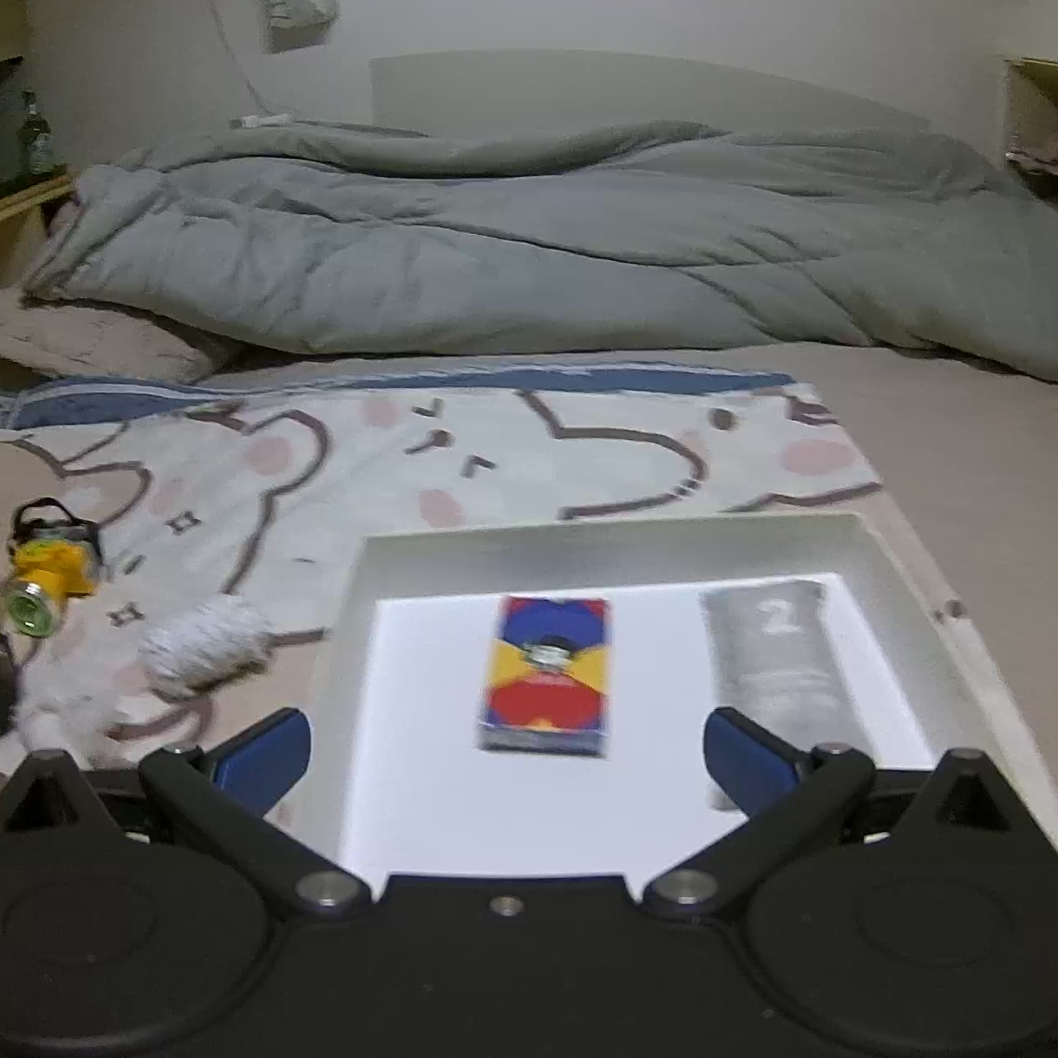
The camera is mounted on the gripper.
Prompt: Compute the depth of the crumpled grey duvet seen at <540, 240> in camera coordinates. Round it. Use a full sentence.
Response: The camera sees the crumpled grey duvet seen at <540, 240> at a depth of 66 cm.

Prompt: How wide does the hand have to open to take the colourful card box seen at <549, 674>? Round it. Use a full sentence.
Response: From the image, the width of the colourful card box seen at <549, 674> is estimated at 6 cm.

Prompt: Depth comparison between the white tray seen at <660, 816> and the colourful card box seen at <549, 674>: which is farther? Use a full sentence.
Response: Between the white tray seen at <660, 816> and the colourful card box seen at <549, 674>, the greater distance from the camera belongs to the colourful card box.

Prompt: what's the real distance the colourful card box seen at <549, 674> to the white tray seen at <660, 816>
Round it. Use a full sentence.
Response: distance from the colourful card box seen at <549, 674> to the white tray seen at <660, 816> is roughly 9 cm

